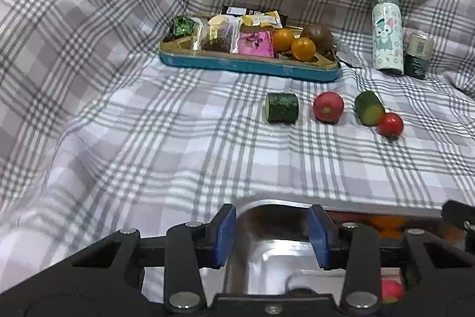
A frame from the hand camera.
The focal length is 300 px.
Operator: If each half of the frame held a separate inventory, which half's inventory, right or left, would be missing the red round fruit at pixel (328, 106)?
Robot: left
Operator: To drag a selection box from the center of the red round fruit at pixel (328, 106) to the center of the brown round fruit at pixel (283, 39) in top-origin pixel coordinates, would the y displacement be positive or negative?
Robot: negative
